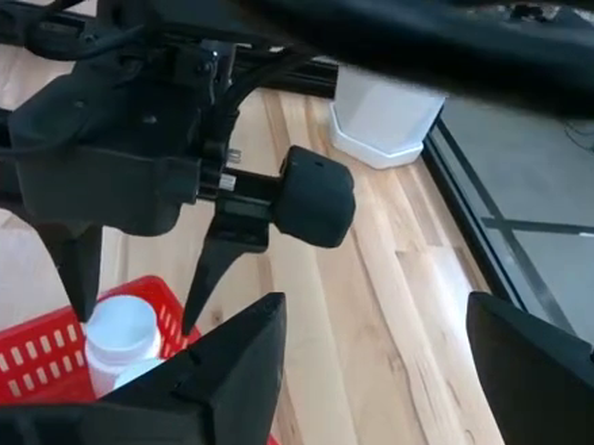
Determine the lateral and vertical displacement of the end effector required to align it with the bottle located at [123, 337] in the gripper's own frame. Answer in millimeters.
left 129 millimeters / down 75 millimeters
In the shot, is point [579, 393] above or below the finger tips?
below
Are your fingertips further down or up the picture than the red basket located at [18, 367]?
up
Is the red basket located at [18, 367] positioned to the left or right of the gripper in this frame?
left
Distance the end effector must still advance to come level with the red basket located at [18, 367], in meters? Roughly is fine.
0.11 meters
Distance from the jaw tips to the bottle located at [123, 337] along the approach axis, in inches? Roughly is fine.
4 inches
